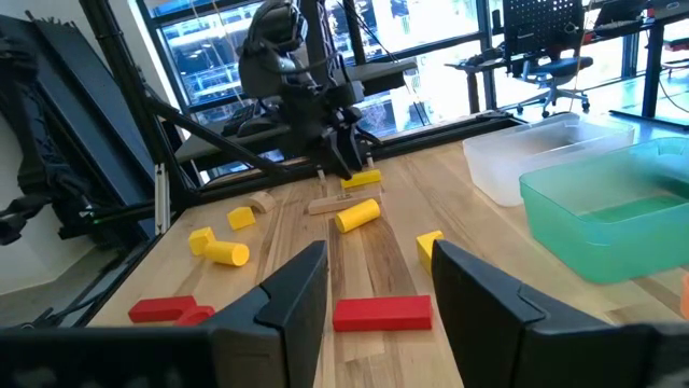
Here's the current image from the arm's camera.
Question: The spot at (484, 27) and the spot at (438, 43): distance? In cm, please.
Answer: They're about 43.8 centimeters apart.

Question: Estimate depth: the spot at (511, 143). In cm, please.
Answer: It's about 54.3 centimeters away.

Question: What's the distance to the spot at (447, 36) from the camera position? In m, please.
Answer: The camera is 3.212 meters from the spot at (447, 36).

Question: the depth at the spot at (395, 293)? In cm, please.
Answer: 35.7 centimeters, roughly.

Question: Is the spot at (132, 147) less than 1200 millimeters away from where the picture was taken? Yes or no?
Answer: No

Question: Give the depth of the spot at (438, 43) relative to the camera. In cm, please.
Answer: Close to 322.3 centimeters.

